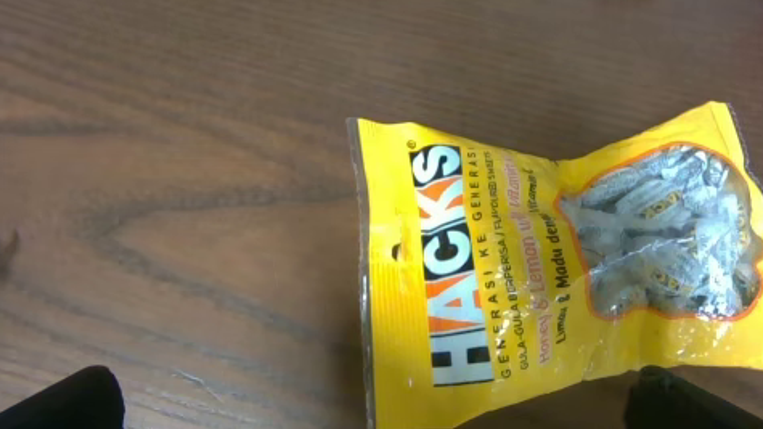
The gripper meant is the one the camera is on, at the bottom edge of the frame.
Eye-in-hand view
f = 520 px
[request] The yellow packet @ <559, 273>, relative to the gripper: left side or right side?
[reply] right
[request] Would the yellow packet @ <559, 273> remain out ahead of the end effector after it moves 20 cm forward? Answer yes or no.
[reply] No
